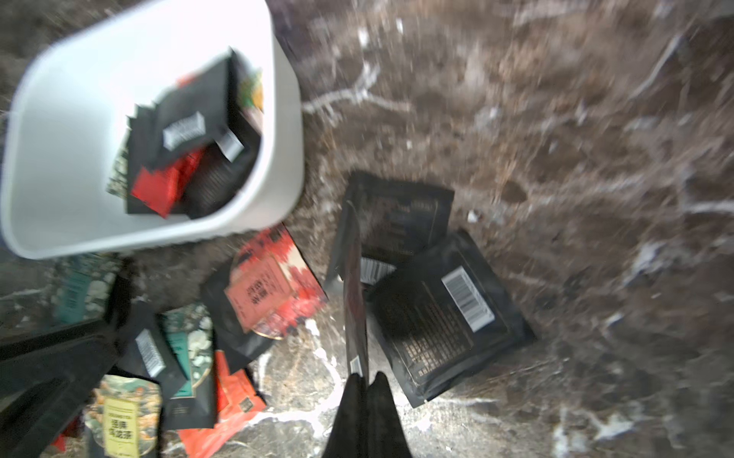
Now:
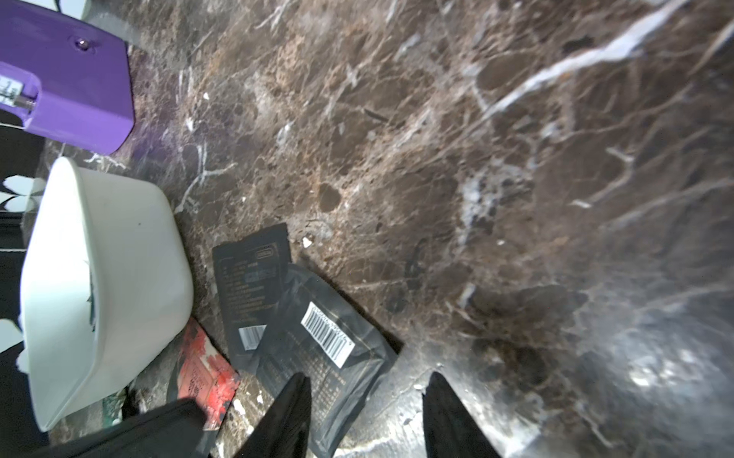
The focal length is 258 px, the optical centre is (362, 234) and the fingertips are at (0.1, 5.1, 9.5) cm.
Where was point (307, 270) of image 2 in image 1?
[469, 241]
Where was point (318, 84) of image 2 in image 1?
[543, 100]
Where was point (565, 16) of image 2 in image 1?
out of view
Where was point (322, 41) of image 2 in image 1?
[562, 71]
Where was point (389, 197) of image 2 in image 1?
[575, 222]
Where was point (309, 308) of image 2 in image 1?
[457, 272]
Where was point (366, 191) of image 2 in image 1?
[554, 208]
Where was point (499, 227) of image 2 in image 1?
[658, 286]
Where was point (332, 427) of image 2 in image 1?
[439, 376]
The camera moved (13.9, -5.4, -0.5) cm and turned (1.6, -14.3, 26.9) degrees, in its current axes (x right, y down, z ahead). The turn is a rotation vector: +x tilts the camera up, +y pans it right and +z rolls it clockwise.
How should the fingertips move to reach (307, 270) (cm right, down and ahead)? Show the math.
Same point in image 1: (469, 241)
Lens distortion: small
Without the rotation = (469, 241) rotated by (-1.6, 14.3, -26.9) degrees = (544, 177)
Shift in x = 544 − 307 = 237 px
Pixels from centre = 544 − 362 = 182 px
Depth = (focal length × move right − pixels from centre × move ahead) / shift = (258 × 13.9 − 182 × (-0.5)) / 237 = (3586.2 − (-91)) / 237 = 3677.2 / 237 = 15.5 cm
Right of the camera ≈ -3.3 cm
Down from the camera ≈ 2.0 cm
Offset = (right, down, depth) − fingertips = (-3.3, 2.0, 15.5) − (0.1, 5.1, 9.5) = (-3.4, -3.1, 6.0) cm
Between the fingers? no
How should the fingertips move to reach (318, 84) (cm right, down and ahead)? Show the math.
Same point in image 1: (543, 100)
Lens distortion: small
Without the rotation = (543, 100) rotated by (-1.6, 14.3, -26.9) degrees = (550, -12)
Shift in x = 550 − 318 = 232 px
Pixels from centre = 550 − 362 = 188 px
Depth = (focal length × move right − pixels from centre × move ahead) / shift = (258 × 13.9 − 188 × (-0.5)) / 232 = (3586.2 − (-94)) / 232 = 3680.2 / 232 = 15.9 cm
Right of the camera ≈ -2.7 cm
Down from the camera ≈ -8.7 cm
Offset = (right, down, depth) − fingertips = (-2.7, -8.7, 15.9) − (0.1, 5.1, 9.5) = (-2.8, -13.8, 6.4) cm
Between the fingers? no
